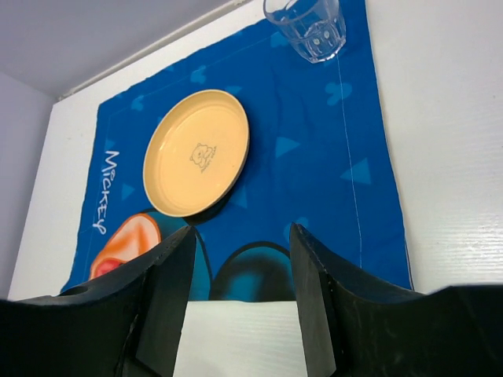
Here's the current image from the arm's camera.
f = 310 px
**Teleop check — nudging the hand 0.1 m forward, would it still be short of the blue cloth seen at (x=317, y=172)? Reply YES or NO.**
YES

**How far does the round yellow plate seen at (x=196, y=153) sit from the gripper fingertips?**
34.7 cm

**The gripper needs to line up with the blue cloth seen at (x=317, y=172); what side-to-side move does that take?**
8.1 cm to the right

